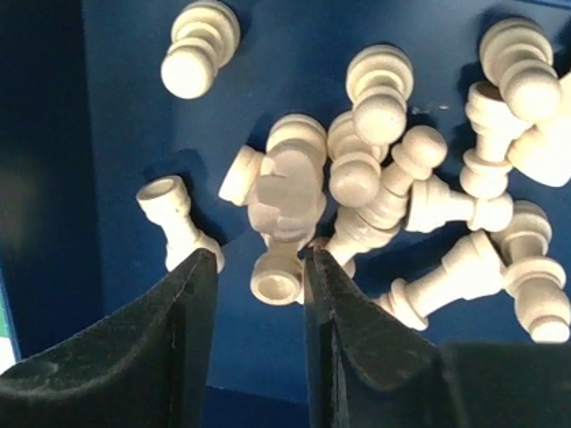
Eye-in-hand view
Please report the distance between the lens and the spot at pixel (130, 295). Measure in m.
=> About 0.207 meters.
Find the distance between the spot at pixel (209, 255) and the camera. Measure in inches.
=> That's 6.1 inches.
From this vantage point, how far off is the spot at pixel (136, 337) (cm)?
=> The depth is 9.0 centimeters.
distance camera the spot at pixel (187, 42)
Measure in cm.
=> That's 12.6 centimeters.
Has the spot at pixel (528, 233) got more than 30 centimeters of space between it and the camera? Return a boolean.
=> False
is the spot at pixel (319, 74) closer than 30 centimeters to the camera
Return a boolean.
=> True
